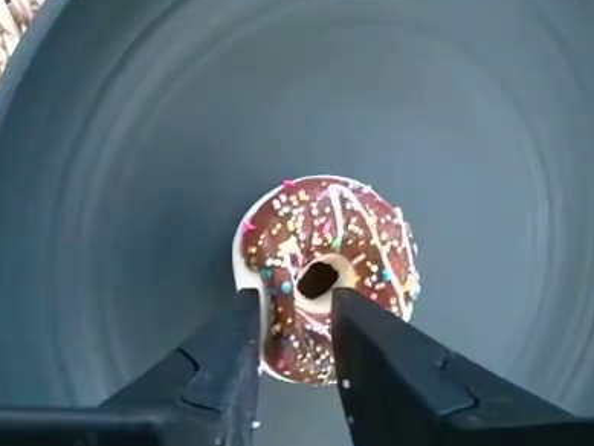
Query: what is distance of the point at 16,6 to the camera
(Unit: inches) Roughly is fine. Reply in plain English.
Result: From the lens, the point at 16,6 is about 4 in away.
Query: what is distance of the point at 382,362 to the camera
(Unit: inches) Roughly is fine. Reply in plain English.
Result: From the lens, the point at 382,362 is about 3 in away.
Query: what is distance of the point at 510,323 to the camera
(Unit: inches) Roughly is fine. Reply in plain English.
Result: From the lens, the point at 510,323 is about 7 in away.
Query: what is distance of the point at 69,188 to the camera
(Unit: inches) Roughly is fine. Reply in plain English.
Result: From the lens, the point at 69,188 is about 4 in away.
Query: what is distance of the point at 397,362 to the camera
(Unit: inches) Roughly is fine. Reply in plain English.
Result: From the lens, the point at 397,362 is about 3 in away.
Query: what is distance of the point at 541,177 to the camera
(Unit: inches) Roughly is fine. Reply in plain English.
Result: From the lens, the point at 541,177 is about 7 in away.
